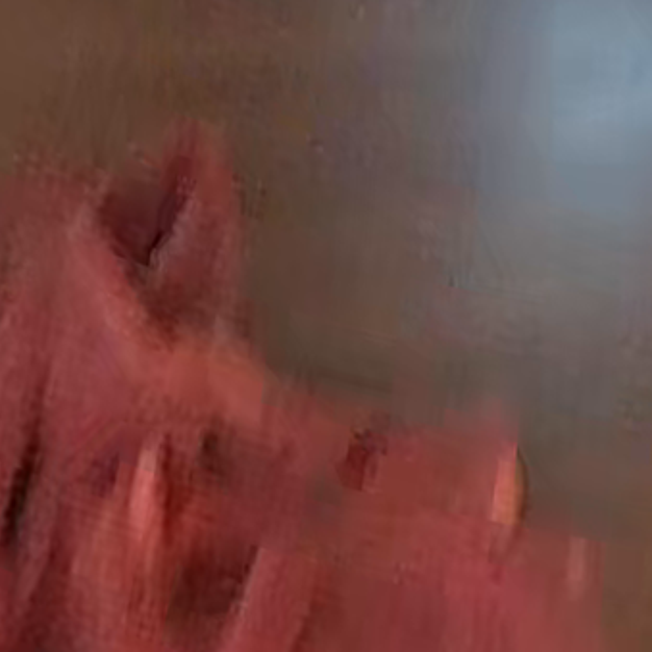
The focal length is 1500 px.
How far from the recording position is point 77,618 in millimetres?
293

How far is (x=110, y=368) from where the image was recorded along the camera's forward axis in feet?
1.13

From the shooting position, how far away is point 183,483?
1.048ft

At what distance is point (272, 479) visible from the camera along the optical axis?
0.33 m

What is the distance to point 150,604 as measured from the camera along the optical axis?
0.30 m

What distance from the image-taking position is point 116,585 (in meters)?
0.30

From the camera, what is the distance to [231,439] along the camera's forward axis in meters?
0.33

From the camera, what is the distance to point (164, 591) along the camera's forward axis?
0.983ft

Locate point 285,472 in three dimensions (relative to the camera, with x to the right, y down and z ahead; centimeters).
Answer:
(-0.9, 3.1, 32.9)

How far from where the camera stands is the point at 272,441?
33.0 centimetres
